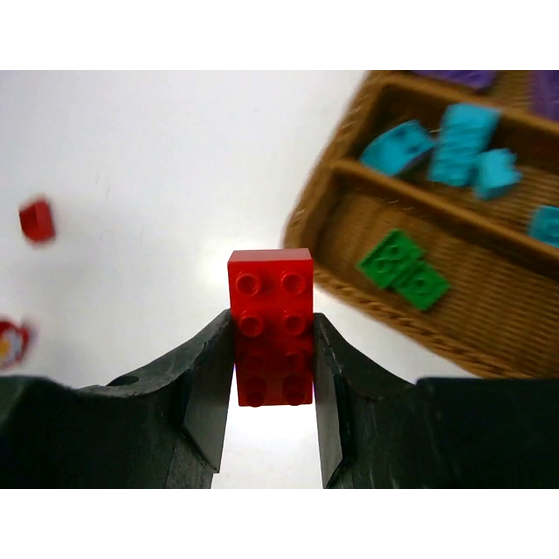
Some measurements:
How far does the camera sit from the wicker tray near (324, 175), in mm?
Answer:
Close to 297 millimeters.
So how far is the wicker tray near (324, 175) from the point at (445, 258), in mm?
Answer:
~134 millimeters
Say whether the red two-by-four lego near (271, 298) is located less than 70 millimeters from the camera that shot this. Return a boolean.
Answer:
False
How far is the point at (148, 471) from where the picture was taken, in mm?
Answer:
Close to 62 millimeters.
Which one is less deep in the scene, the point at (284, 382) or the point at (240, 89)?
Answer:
The point at (284, 382) is nearer.
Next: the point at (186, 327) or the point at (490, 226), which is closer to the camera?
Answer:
The nearer one is the point at (490, 226).
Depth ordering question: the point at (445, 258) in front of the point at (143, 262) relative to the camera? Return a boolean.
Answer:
True
